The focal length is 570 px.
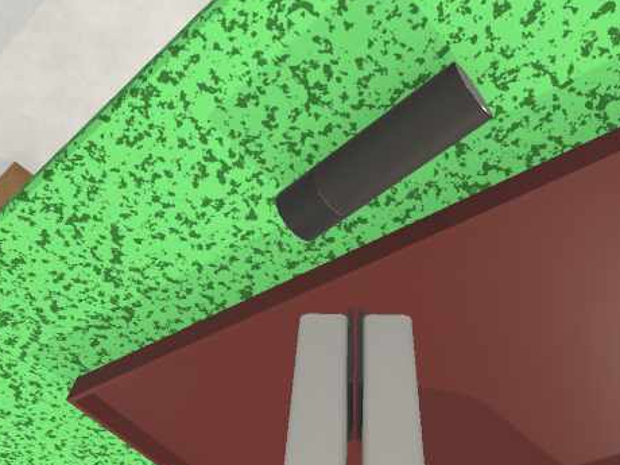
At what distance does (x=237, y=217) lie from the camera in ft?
0.627

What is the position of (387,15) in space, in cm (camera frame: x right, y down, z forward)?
(2.0, -5.7, 14.8)

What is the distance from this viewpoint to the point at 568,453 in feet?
0.831

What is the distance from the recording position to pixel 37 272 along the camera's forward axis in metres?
0.212

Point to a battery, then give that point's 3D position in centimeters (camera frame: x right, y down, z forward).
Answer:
[384, 152], at (2.0, -2.1, 15.3)

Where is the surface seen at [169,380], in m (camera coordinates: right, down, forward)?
(-0.057, 0.061, 0.240)

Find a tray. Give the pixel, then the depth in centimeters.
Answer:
[515, 330], 20.9 centimeters

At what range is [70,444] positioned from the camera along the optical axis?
27.7 cm

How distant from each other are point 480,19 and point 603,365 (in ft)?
0.483

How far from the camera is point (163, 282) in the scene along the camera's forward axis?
211 mm

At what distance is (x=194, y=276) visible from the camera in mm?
208

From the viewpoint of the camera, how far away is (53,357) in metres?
0.240

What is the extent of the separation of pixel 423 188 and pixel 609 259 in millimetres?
69

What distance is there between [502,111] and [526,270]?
0.060 meters

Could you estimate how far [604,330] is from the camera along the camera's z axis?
20.6cm
